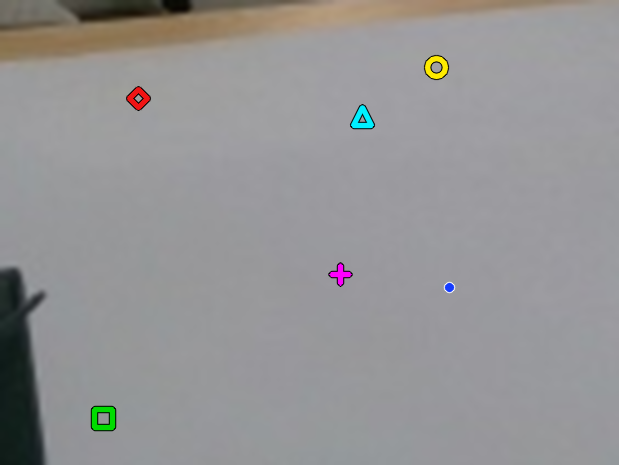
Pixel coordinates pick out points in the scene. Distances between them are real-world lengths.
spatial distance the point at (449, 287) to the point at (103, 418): 4 inches.
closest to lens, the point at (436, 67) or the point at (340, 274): The point at (340, 274).
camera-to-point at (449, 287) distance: 11 inches.
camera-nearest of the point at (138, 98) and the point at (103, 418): The point at (103, 418).
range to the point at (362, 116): 14 inches.
